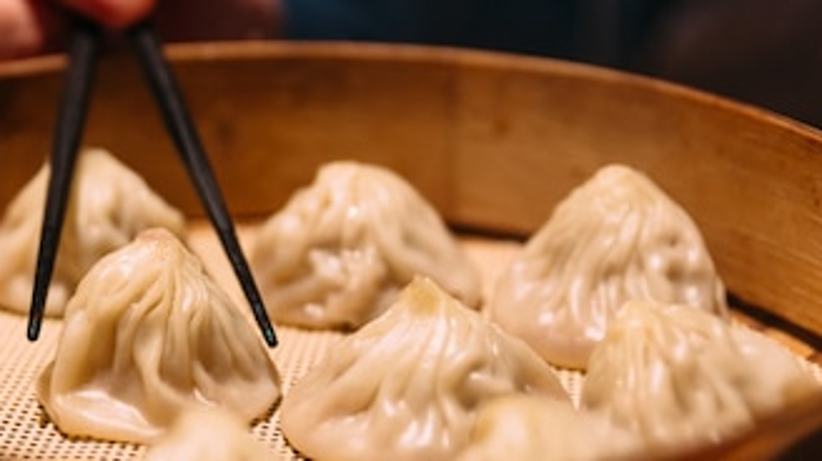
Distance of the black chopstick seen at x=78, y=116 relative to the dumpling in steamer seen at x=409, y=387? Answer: 11.3 cm
